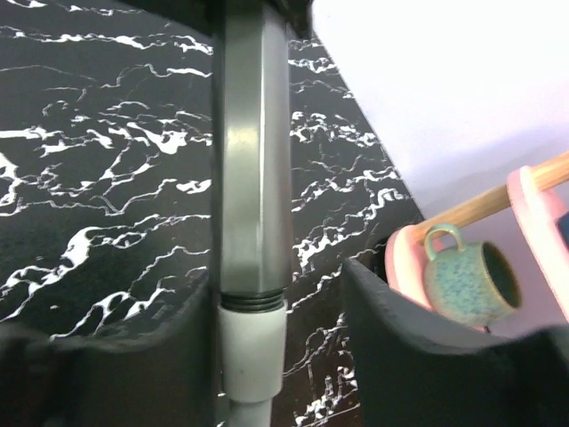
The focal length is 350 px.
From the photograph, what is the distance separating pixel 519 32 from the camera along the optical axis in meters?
0.467

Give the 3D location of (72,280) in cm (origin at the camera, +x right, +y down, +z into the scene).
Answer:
(-15.2, 4.5, 24.3)

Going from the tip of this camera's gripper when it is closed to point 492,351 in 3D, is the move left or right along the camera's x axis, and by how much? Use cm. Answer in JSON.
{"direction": "right", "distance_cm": 2.5}

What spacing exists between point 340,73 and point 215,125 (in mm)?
625

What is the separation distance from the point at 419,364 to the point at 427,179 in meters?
0.596

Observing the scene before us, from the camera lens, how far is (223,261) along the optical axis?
0.326 feet

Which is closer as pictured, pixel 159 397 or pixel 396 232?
pixel 159 397

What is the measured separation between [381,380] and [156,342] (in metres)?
0.047

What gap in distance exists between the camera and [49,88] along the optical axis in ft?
0.958

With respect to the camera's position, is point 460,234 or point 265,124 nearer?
point 265,124

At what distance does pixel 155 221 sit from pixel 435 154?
47.1 cm

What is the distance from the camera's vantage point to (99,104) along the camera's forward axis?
0.315 meters

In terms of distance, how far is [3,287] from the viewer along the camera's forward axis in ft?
0.715

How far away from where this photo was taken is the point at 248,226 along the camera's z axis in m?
0.097

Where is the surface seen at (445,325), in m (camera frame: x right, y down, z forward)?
(0.034, 0.023, 0.075)

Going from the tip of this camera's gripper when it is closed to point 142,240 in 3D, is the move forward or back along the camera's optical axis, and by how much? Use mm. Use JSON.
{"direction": "forward", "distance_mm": 137}

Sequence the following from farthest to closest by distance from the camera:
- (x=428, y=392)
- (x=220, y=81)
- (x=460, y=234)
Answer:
(x=460, y=234) > (x=220, y=81) > (x=428, y=392)

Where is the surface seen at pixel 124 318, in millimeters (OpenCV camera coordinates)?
(-120, 74, 253)

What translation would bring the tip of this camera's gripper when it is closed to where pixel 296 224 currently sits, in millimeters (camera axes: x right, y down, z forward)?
(12, -11, 259)

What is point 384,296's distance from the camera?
95mm

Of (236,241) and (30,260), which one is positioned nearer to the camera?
(236,241)

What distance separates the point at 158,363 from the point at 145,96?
13.60 inches

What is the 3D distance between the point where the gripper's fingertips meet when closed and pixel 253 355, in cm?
5.1

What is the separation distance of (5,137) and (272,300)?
268mm

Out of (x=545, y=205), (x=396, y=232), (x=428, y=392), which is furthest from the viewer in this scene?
(x=396, y=232)

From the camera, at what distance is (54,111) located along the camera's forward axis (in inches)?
11.28

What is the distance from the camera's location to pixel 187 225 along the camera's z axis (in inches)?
12.55
